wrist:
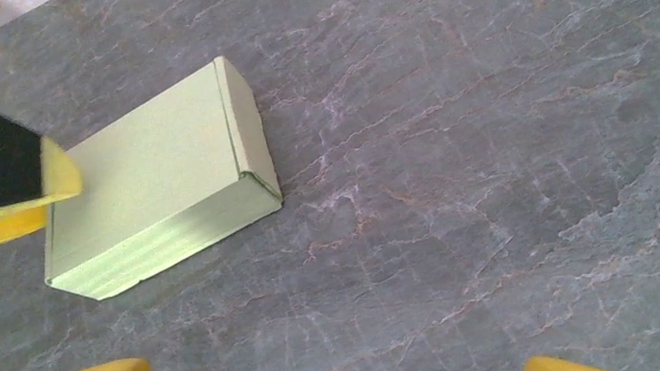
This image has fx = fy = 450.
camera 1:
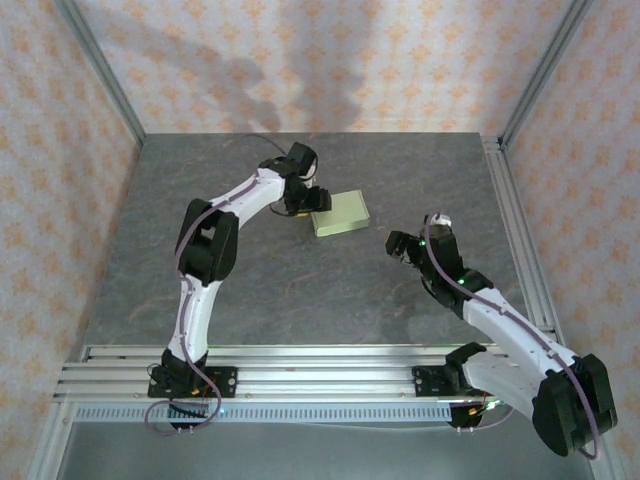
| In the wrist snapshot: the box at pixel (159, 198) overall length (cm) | 16 |
